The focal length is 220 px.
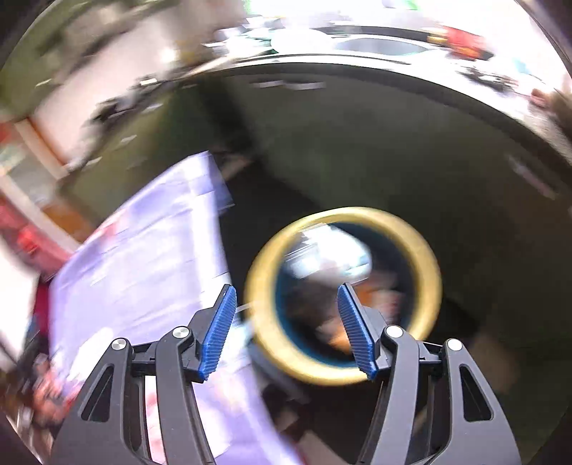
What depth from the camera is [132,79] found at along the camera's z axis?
4.222 feet

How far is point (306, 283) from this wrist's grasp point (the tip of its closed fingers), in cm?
20.7

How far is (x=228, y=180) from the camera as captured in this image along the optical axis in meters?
1.561

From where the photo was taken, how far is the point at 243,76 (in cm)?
68.7

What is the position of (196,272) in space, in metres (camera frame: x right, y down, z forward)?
(-0.118, 0.048, 0.280)

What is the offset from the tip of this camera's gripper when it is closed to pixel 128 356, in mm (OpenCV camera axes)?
(-58, 8, -72)

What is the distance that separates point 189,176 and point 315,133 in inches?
18.60

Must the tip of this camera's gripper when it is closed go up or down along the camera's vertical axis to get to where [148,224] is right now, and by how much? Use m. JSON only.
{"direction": "up", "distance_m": 0.059}

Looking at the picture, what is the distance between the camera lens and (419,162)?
0.424 meters

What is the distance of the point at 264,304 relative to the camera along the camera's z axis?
281 mm

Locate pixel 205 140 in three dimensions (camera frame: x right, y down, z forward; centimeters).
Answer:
(-69.7, -84.9, 174.3)

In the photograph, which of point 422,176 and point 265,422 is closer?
point 265,422

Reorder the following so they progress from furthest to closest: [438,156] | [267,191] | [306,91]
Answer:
[267,191] > [306,91] > [438,156]

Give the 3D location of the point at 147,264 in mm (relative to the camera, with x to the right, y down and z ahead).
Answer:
(-235, 48, 324)

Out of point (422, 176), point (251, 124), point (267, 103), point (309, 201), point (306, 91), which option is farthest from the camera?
point (309, 201)

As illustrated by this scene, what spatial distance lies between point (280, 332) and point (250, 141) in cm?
119.2

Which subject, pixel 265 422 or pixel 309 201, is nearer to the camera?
pixel 265 422

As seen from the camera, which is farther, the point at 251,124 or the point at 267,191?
the point at 267,191

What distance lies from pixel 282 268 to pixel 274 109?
68.4 centimetres

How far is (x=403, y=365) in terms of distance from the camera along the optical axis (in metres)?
0.056

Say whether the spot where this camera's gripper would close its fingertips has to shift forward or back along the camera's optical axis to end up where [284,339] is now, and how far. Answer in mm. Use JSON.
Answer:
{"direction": "forward", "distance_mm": 128}

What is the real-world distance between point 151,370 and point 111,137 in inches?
74.45

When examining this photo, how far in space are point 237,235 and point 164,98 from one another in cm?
126.3

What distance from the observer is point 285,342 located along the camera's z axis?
25.5cm

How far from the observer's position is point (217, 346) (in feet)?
0.269

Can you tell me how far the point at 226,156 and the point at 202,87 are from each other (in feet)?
2.454

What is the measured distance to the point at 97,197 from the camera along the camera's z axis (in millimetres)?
1333
